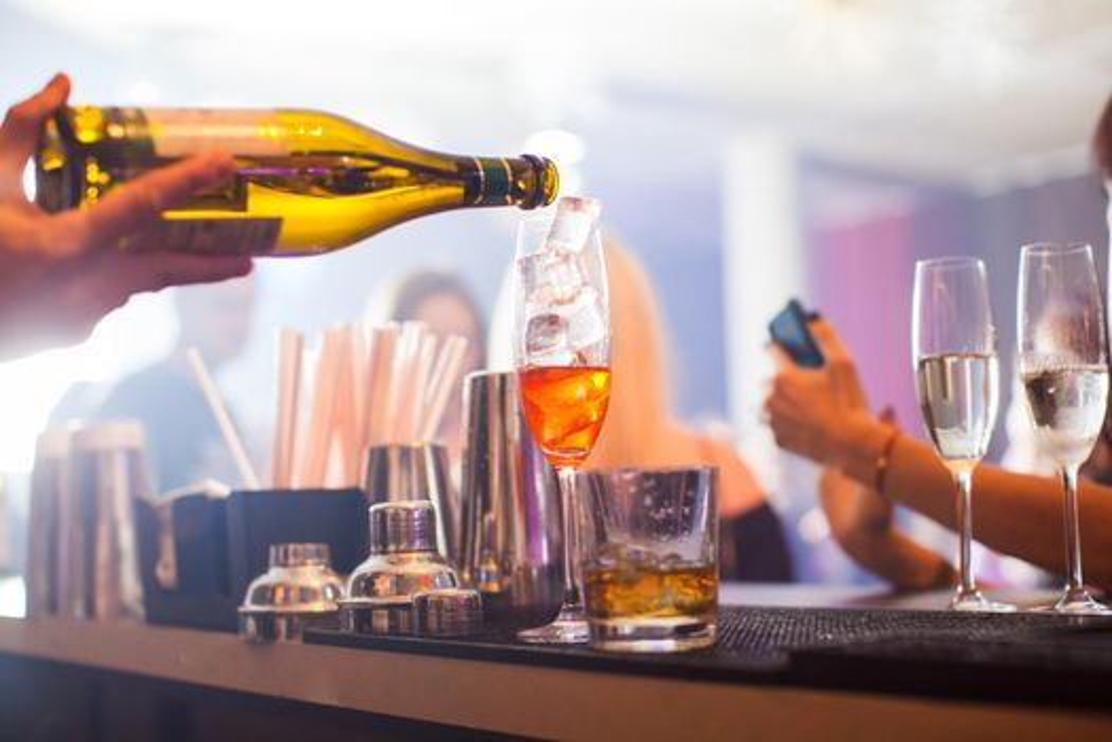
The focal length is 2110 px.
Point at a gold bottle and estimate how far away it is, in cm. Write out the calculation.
Pixel: (278, 174)
Endpoints: (37, 162), (553, 196)
Span in pixels = √((553 − 37)² + (196 − 162)²) = 517 px
True span ≈ 26.6 cm
Depth = focal length × true span / span in pixels = 2110 × 26.6 / 517 = 108.6 cm
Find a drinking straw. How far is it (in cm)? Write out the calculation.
Pixel: (287, 405)
Endpoints: (280, 486), (291, 329)
Span in pixels = √((291 − 280)² + (486 − 329)²) = 157 px
True span ≈ 10.8 cm
Depth = focal length × true span / span in pixels = 2110 × 10.8 / 157 = 145.1 cm
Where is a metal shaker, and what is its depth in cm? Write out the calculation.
Pixel: (509, 509)
Endpoints: (490, 372), (524, 626)
Span in pixels = √((524 − 490)² + (626 − 372)²) = 256 px
True span ≈ 15.6 cm
Depth = focal length × true span / span in pixels = 2110 × 15.6 / 256 = 128.6 cm
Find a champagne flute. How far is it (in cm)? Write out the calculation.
Pixel: (562, 367)
Endpoints: (562, 198), (566, 643)
Span in pixels = √((566 − 562)² + (643 − 198)²) = 445 px
True span ≈ 24.4 cm
Depth = focal length × true span / span in pixels = 2110 × 24.4 / 445 = 115.7 cm
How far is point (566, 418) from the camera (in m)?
1.158
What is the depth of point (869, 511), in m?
1.788
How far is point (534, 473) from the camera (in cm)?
129.6
